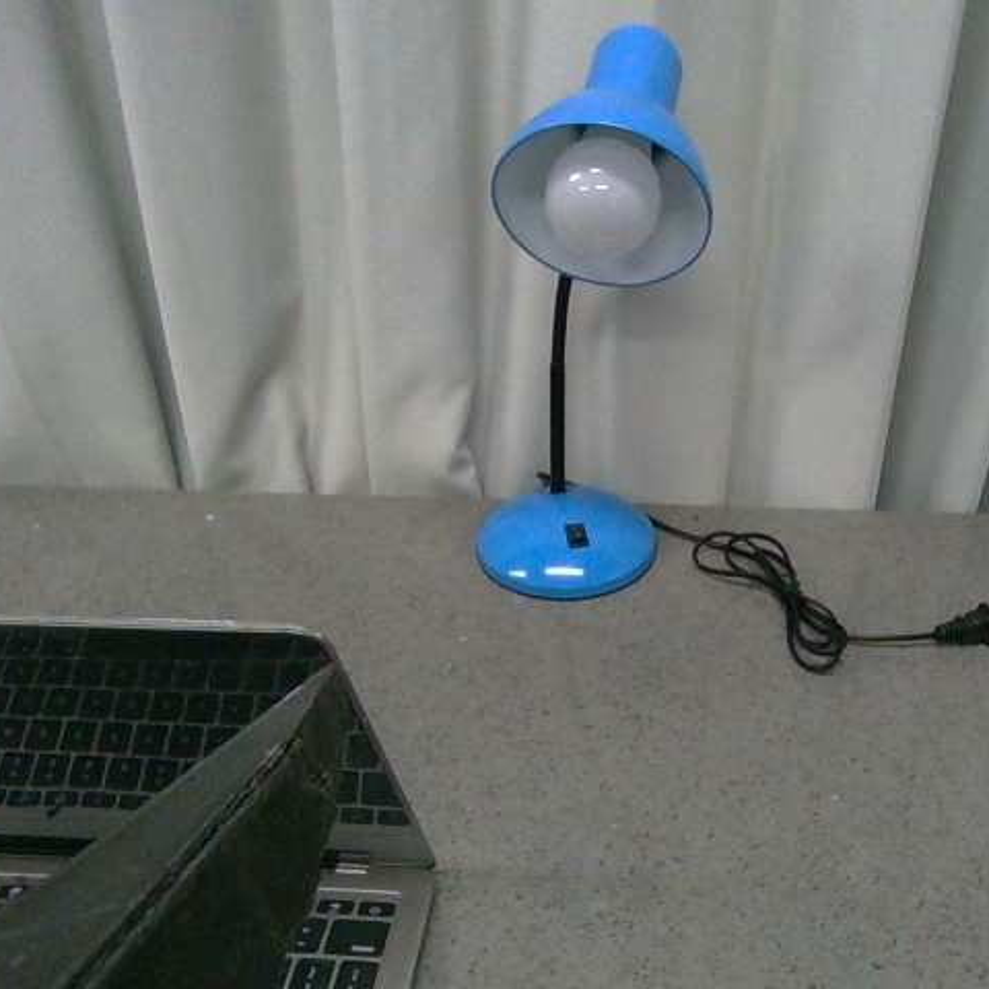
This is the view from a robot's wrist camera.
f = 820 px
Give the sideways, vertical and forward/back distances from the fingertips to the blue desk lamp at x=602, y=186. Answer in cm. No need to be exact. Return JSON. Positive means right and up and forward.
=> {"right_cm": -1, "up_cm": 0, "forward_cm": 36}
